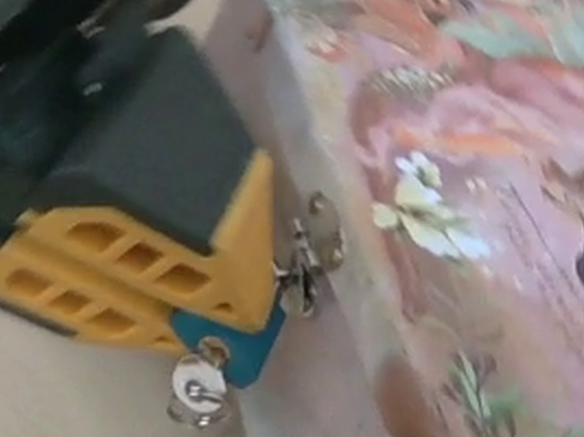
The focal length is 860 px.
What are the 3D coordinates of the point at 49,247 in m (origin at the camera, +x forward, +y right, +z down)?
(0.177, -0.052, 0.006)

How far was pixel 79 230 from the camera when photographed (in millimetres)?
171

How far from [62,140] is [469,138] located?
0.427ft

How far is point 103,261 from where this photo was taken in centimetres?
17.3

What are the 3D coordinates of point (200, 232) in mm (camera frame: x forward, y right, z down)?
(173, -19, 3)

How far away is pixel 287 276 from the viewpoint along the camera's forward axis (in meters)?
0.238

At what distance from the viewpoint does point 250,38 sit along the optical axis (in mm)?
274

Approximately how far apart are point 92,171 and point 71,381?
15.8cm

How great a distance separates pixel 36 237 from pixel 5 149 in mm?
22

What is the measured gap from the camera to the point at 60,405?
29.1cm

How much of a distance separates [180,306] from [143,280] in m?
0.013

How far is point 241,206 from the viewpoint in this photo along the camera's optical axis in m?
0.185

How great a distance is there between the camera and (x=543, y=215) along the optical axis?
24.5 centimetres

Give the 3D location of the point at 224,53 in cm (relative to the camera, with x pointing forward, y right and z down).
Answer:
(29.1, -2.3, -5.6)

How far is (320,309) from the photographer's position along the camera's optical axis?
0.745ft

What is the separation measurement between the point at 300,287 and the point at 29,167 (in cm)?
9.6

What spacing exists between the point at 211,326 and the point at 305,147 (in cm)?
6.6

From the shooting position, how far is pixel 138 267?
0.582 ft
